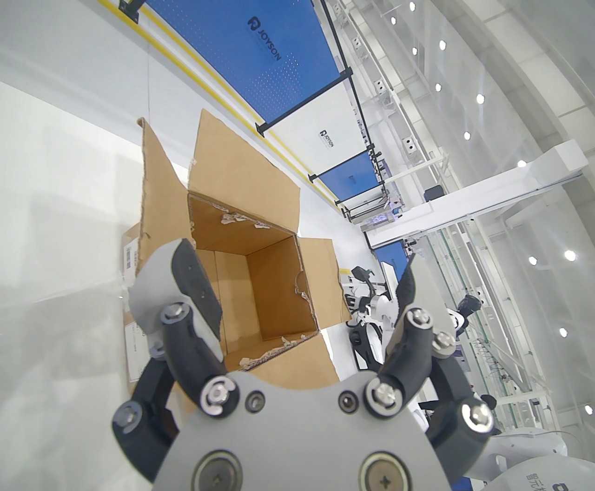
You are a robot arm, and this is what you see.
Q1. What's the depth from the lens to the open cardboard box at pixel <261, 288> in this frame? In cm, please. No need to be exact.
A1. Approximately 57 centimetres.

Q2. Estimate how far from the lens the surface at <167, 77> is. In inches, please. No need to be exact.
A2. Approximately 58 inches.

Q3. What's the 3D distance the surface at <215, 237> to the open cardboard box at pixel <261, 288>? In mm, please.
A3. Approximately 196 millimetres.

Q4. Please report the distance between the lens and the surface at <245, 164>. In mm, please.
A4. Approximately 384 millimetres.

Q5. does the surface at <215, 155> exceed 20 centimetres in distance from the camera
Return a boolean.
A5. True

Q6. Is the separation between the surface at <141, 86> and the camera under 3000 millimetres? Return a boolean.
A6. True

